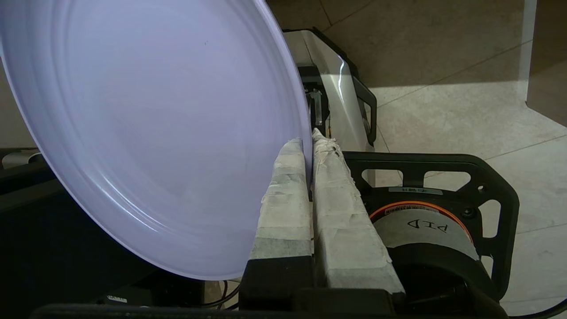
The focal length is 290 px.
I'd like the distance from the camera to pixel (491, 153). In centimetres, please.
90.1
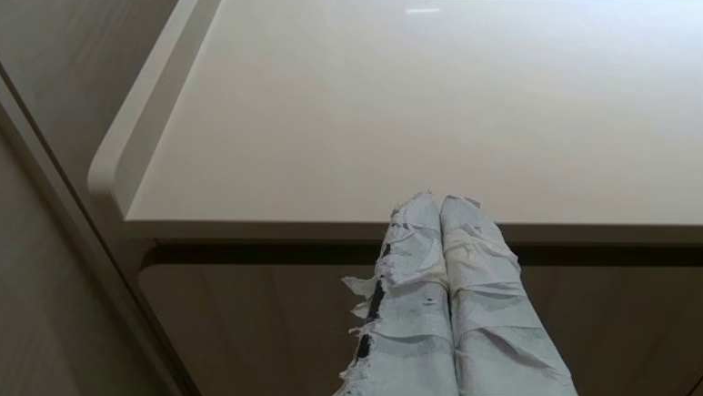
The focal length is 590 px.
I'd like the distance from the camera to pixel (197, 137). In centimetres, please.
43.9
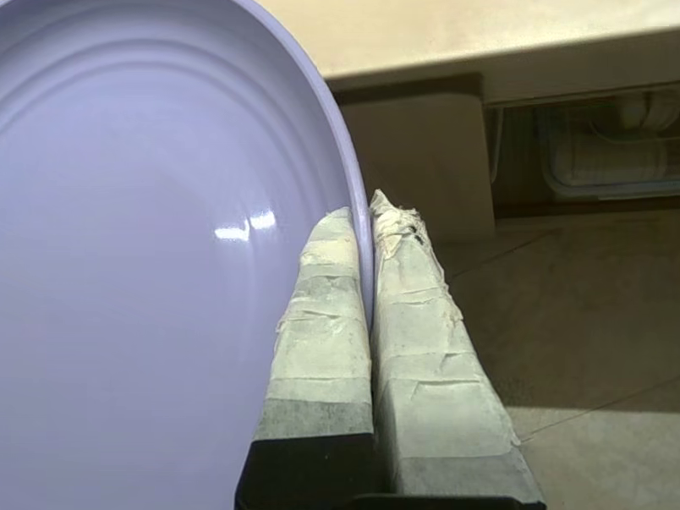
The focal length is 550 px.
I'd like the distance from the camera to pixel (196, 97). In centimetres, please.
15.8
